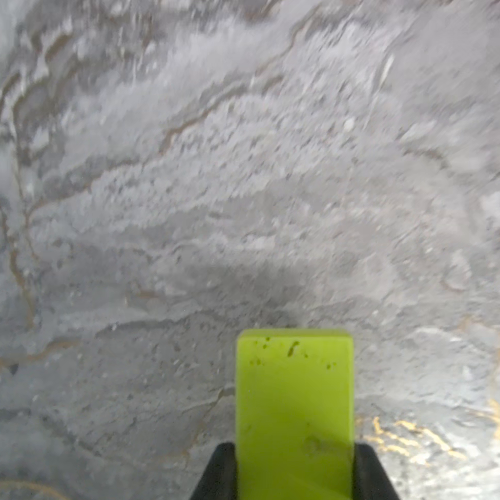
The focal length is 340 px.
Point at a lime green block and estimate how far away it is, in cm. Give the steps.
Location: (293, 363)
Endpoints: (237, 462), (352, 462)
Apparent span = 352 - 237 = 115 px
Real span: about 2.7 cm
Distance from the camera = focal length * real span / apparent span = 340 * 2.7 / 115 = 8.0 cm
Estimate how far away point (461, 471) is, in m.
0.122
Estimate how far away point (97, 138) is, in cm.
13.2
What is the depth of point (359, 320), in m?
0.126
